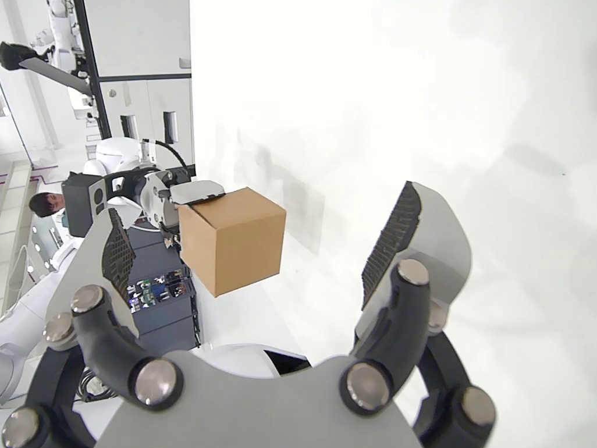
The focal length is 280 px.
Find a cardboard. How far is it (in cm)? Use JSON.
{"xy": [231, 236], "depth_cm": 26.1}
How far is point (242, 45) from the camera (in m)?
0.41
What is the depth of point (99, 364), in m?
0.06
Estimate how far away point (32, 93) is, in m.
5.22
